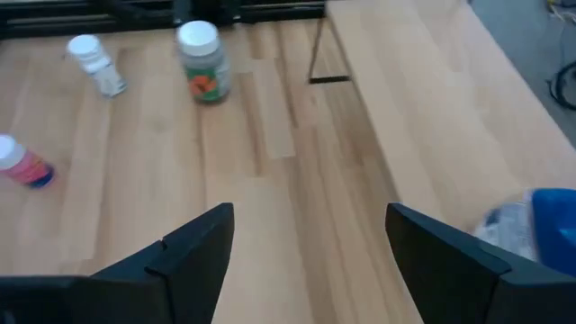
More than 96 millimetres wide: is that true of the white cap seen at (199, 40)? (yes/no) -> no
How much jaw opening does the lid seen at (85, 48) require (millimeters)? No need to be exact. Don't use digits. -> thirty-nine millimetres
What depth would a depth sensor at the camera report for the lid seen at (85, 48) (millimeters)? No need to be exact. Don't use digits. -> four hundred one millimetres
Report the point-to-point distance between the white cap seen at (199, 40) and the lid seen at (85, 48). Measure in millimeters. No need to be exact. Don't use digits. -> one hundred sixty-seven millimetres
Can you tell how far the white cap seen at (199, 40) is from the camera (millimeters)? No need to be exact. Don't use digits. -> three hundred seventy-seven millimetres
